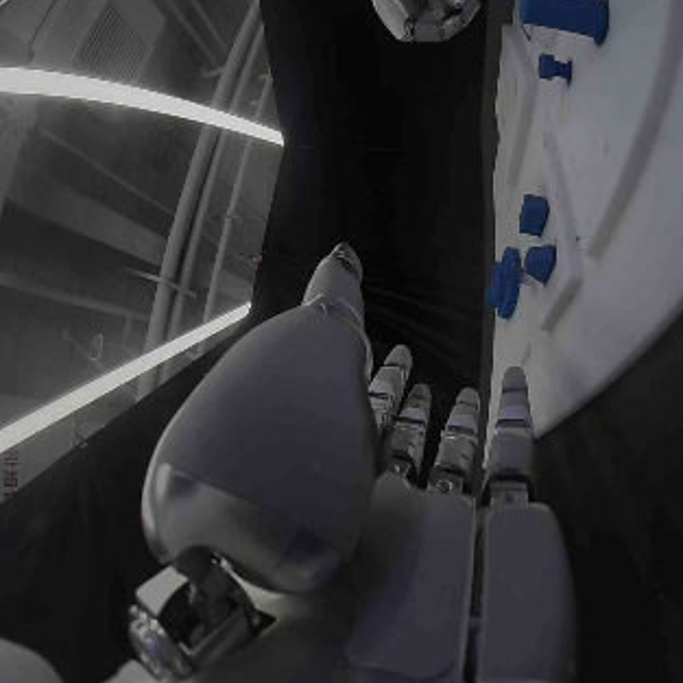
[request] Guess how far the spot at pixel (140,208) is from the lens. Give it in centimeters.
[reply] It's roughly 205.6 centimeters from the lens.
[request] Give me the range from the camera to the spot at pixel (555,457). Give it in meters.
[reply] Depth: 0.134 meters.
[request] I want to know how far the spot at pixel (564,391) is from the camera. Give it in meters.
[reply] The depth is 0.130 meters.
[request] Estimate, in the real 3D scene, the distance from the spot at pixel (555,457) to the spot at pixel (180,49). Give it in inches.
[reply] My estimate is 132.5 inches.
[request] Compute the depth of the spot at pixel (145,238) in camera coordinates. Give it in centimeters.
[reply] 213.5 centimeters or so.
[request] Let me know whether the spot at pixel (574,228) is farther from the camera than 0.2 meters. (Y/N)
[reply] N.
